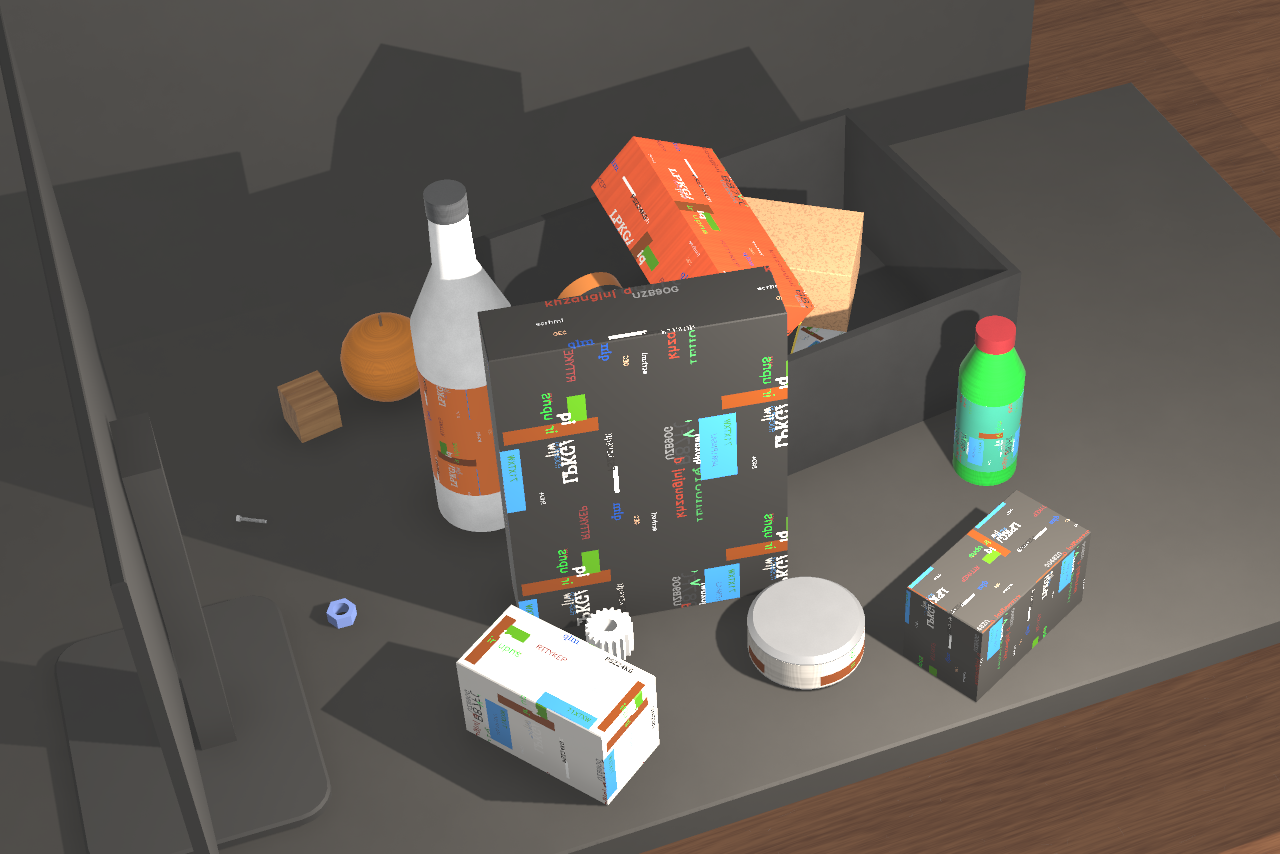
Along the camera's viewing axis, the bottle located at (989, 405) is one hundred sixty-four centimetres out.
Along the camera's viewing axis, the box located at (689, 218) is one hundred sixty-five centimetres out.
Along the camera's viewing axis, pixel (770, 227) is one hundred seventy-six centimetres out.
Along the camera's viewing axis, pixel (956, 393) is one hundred seventy-six centimetres out.
Along the camera's viewing axis, pixel (1053, 724) is two hundred twenty-nine centimetres out.
